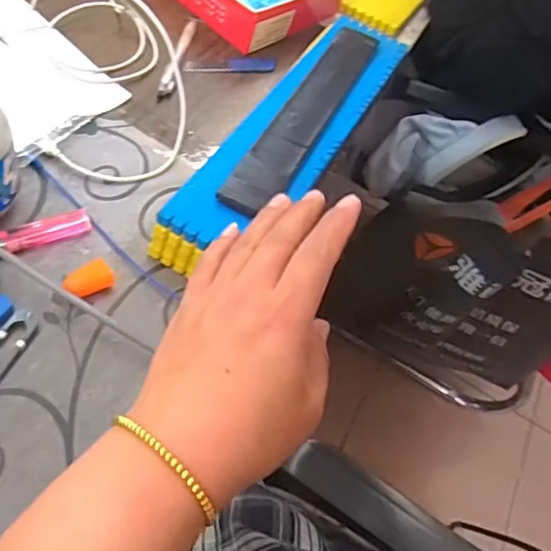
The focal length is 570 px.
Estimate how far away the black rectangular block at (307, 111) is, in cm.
51.3
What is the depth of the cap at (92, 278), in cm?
42.3
